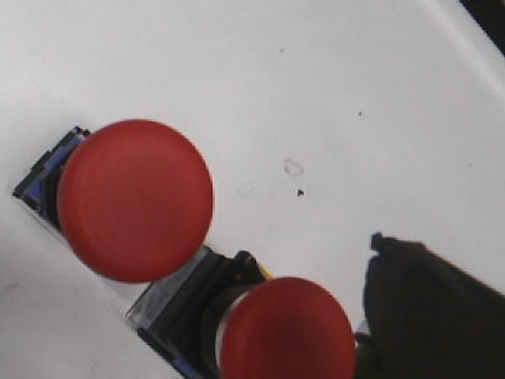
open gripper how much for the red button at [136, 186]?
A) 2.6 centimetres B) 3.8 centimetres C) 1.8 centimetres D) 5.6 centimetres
B
